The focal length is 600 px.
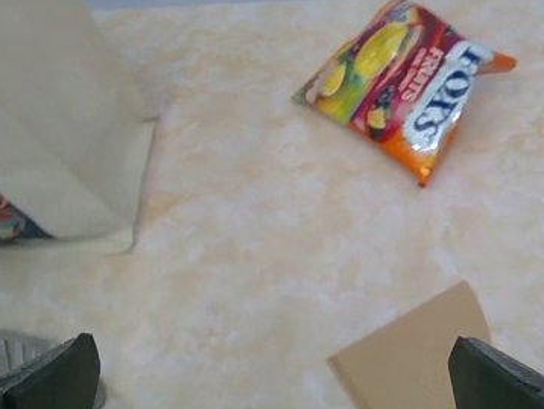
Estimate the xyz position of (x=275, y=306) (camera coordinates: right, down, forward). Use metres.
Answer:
(0.003, 0.078, 0.453)

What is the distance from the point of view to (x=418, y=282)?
0.44m

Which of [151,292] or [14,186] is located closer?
[14,186]

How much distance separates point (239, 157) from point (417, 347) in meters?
0.23

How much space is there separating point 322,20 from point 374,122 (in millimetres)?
168

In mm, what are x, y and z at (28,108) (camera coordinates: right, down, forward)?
(-157, -61, 396)

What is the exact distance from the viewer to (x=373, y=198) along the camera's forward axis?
1.597 ft

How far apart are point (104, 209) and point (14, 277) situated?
11.4 cm

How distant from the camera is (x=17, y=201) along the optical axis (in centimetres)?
44.9

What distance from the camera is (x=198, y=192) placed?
0.52 metres

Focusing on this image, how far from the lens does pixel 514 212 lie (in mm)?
456

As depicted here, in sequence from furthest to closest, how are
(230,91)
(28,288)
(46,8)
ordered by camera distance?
(230,91) > (28,288) > (46,8)

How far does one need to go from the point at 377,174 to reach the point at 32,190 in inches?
10.60

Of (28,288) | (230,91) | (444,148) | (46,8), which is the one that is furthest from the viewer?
(230,91)

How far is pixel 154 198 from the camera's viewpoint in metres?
0.53

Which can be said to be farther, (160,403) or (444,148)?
(444,148)

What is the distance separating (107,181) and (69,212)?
40 millimetres

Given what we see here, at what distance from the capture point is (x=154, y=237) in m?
0.51

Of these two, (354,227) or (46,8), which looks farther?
(354,227)

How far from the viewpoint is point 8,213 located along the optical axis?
1.505 feet

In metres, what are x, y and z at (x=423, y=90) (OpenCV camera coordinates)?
(0.118, -0.088, 0.473)

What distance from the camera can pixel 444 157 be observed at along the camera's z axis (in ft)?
1.62

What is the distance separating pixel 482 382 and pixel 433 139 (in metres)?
0.36
